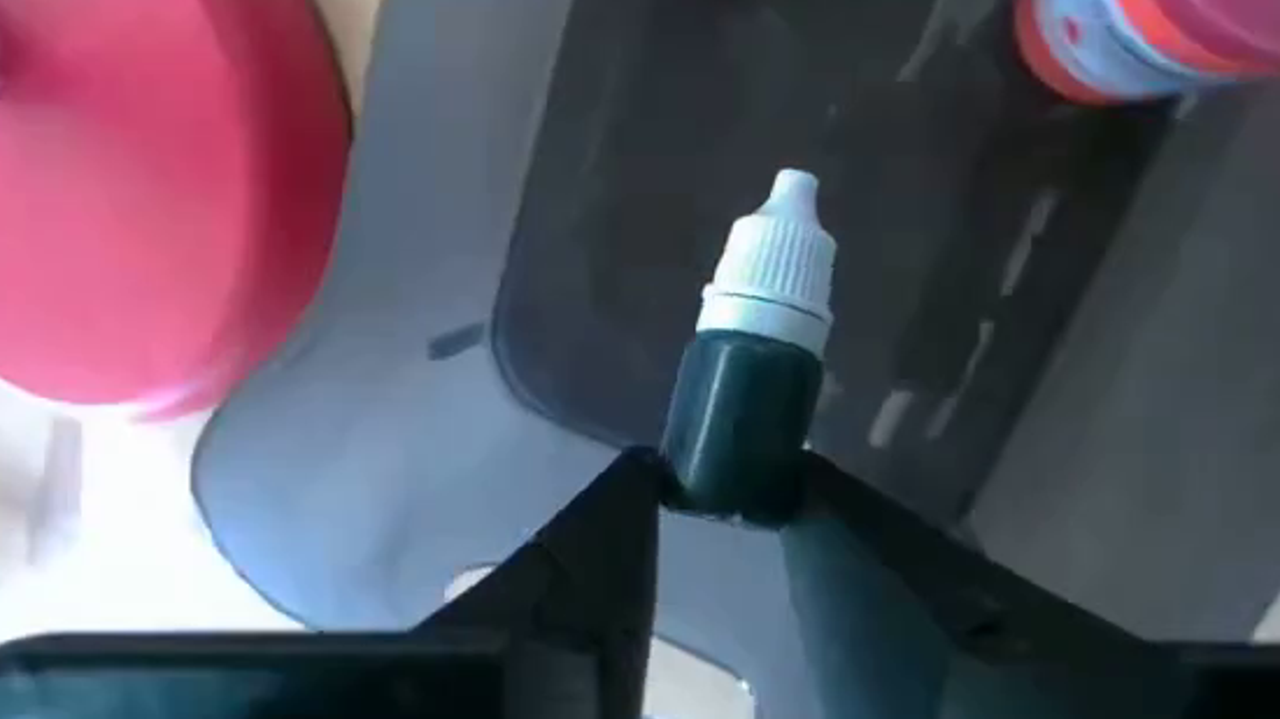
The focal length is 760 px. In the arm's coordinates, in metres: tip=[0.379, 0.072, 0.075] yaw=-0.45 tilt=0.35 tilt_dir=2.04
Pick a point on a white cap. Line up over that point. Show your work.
White cap: at (769, 285)
Where the gripper would land: (733, 489)
Offset right in the picture ≈ 0.005 m
Offset up in the picture ≈ 0.030 m
Picture right, in the arm's axes = (cos(yaw), sin(yaw)) = (cos(-0.45), sin(-0.45)) = (0.900, -0.435)
Picture up, in the arm's axes = (-sin(yaw), cos(yaw)) = (0.435, 0.900)
Move = offset right * picture right + offset up * picture up = 0.005 * (0.900, -0.435) + 0.030 * (0.435, 0.900) = (0.018, 0.025) m
Target = tip + move = (0.379, 0.072) + (0.018, 0.025) = (0.397, 0.097) m
Length of the move = sqrt(0.018^2 + 0.025^2) = 0.031 m
Lined up before moving (within 0.02 m)? 0.031 >= 0.02, so no
